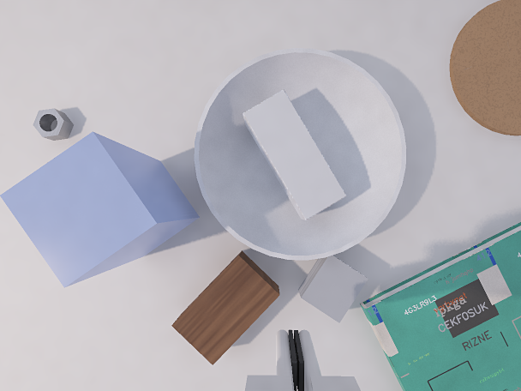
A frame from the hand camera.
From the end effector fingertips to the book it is fourteen centimetres.
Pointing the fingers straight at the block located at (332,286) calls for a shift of three centimetres to the right and two centimetres up.
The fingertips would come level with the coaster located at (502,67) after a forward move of six centimetres.
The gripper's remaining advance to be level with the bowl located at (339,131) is six centimetres.
